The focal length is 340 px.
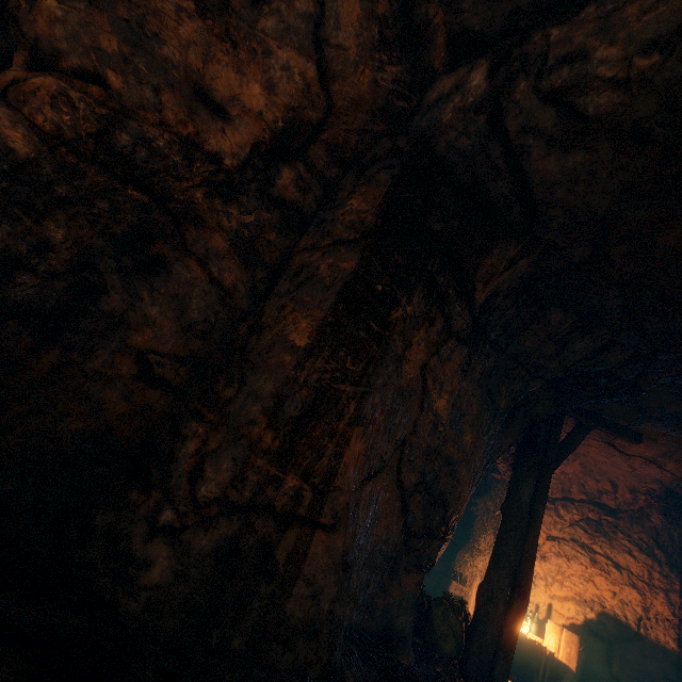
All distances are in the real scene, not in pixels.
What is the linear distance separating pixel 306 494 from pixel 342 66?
375cm

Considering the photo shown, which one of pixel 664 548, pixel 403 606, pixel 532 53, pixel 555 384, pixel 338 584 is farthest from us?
pixel 664 548

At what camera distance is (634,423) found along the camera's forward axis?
595 cm

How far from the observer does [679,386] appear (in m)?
4.79

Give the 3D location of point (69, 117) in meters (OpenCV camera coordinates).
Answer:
(-1.82, -1.50, 2.29)

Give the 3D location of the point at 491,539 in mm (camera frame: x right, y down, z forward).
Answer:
(3931, 5182, 8891)

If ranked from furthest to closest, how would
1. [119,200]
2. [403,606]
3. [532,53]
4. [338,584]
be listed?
[403,606] → [532,53] → [119,200] → [338,584]

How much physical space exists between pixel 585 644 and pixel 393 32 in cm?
1118

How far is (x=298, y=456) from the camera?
2.50 m

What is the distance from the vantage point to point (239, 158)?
10.3 feet

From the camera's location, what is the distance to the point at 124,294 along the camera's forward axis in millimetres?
2986

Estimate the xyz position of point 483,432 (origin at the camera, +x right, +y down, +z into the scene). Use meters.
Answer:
(1.98, 1.27, 4.75)

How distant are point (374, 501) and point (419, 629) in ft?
9.94

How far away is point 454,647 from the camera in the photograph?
4500 millimetres

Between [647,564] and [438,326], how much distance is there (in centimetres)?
836

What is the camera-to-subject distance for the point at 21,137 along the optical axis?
2168mm

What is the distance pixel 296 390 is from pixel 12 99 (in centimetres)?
261

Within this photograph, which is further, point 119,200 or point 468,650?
point 468,650

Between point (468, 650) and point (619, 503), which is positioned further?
point (619, 503)

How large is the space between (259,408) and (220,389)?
0.39 metres

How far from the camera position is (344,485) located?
8.60 feet

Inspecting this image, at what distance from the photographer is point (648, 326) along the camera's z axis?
4105mm
